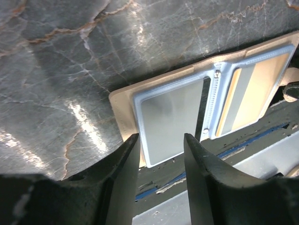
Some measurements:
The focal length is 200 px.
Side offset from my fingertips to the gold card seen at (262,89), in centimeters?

Approximately 9.1 centimeters to the right.

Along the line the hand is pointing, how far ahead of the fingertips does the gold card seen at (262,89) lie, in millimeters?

Close to 52 millimeters.

